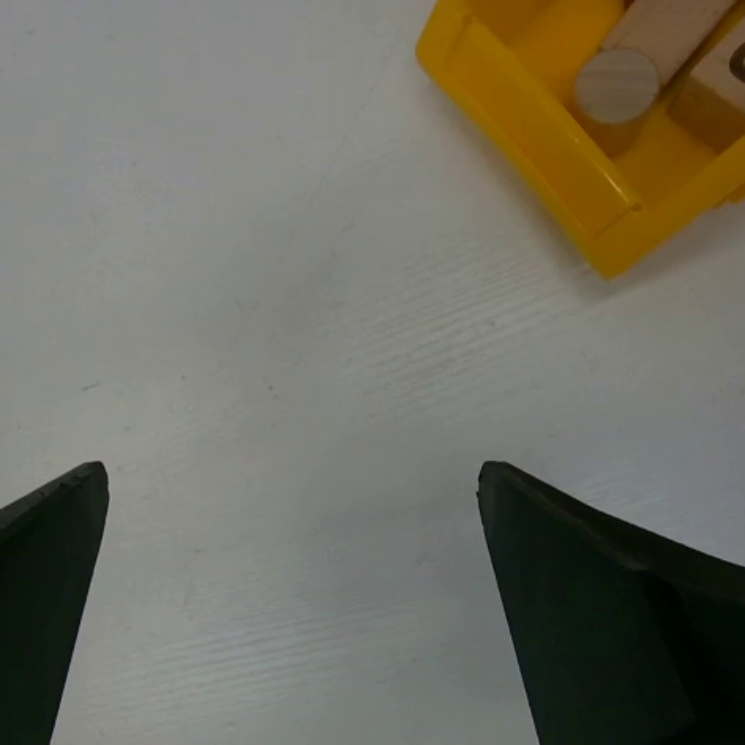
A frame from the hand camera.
Q1. Is the pale wooden block at (742, 79) positioned to the left or right of the gripper in this frame?
A1. right

Q2. How far is the pale wooden block at (742, 79) from where the picture was taken (cm)? Digits only.
A2. 21.0

